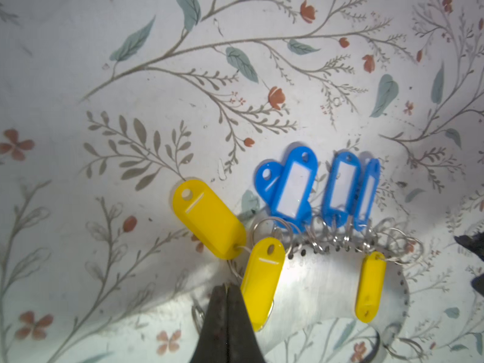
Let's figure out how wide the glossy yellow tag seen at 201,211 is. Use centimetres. 2.2 cm.
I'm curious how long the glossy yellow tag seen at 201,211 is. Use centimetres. 4.9 cm.
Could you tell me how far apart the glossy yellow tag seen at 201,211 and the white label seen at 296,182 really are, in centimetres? 6.0 cm.
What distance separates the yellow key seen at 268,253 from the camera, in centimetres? 10.8 cm.
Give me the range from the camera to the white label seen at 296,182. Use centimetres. 12.5 cm.
